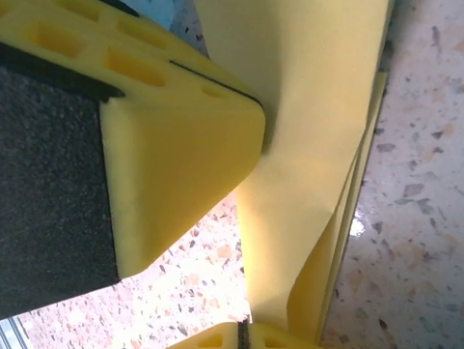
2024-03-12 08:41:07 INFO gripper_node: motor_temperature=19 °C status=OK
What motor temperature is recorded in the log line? 19 °C
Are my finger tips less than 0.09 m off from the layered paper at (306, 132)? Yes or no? yes
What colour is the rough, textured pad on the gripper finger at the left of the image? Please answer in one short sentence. The textured pad is black.
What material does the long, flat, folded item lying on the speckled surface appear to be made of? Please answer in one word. Paper
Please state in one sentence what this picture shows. The picture shows a close view of gripper fingers beside a folded, paper-like strip resting on a pale speckled surface.
